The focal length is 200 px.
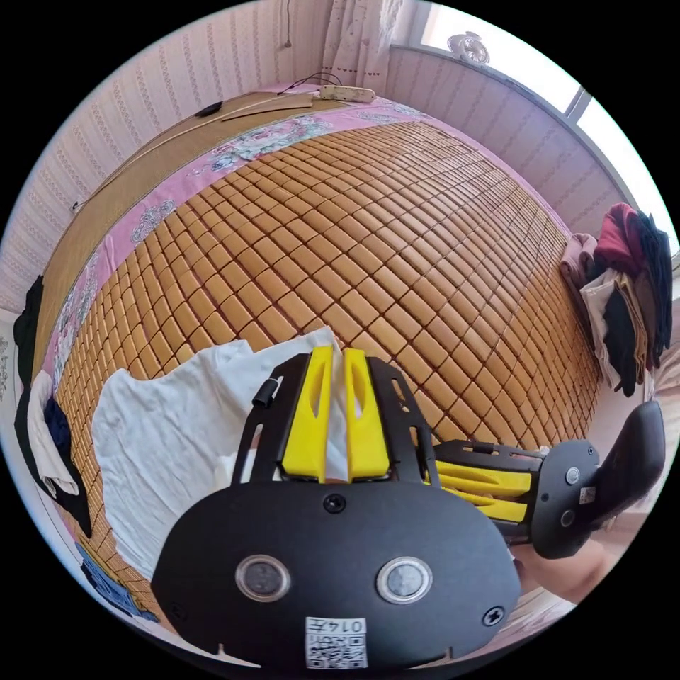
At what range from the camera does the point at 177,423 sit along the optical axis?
0.462 feet

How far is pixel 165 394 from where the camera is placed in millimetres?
145

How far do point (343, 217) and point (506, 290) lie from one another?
224 millimetres

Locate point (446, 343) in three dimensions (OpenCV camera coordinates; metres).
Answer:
(0.100, -0.004, 0.178)

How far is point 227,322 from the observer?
0.167 metres

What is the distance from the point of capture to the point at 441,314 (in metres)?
0.184

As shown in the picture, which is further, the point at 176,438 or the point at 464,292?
the point at 464,292

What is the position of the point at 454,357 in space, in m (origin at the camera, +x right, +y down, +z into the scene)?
(0.107, 0.009, 0.175)

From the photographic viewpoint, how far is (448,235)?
0.211 metres

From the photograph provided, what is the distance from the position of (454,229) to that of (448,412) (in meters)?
0.230

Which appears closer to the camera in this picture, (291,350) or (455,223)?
(291,350)

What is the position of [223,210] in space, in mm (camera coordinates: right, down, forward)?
(-158, -182, 199)

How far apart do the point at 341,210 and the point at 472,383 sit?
0.239 meters

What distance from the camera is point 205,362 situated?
155 mm

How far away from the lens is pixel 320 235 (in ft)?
0.639

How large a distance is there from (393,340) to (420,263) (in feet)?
0.311

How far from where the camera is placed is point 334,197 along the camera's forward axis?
211 millimetres

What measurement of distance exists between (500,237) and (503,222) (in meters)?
0.055

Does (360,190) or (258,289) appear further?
(360,190)

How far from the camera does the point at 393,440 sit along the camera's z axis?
6.8 centimetres

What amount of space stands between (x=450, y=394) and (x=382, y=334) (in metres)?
0.085
